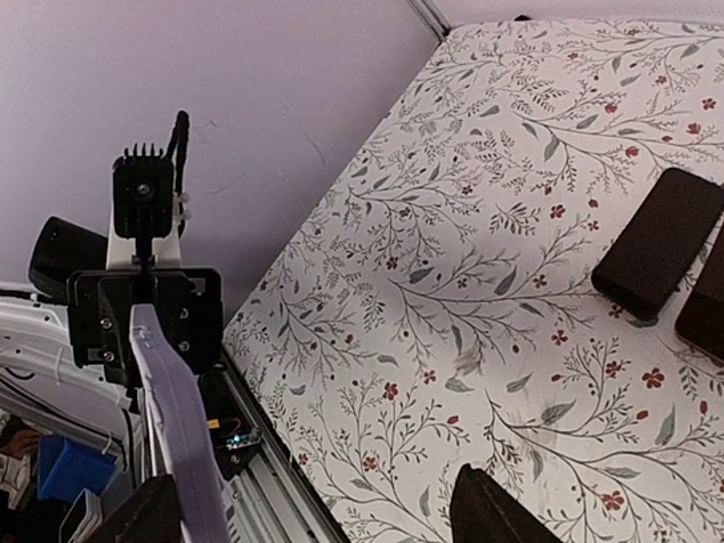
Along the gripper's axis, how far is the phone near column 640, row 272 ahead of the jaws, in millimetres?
213mm
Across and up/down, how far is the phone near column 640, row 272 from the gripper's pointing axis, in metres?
0.274m right / 0.047m down
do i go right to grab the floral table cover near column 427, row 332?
yes
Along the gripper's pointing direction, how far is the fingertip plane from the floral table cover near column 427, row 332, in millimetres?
317mm
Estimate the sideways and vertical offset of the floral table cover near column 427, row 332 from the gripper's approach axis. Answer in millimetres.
121mm right / 164mm down
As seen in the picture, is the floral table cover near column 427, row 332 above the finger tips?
yes
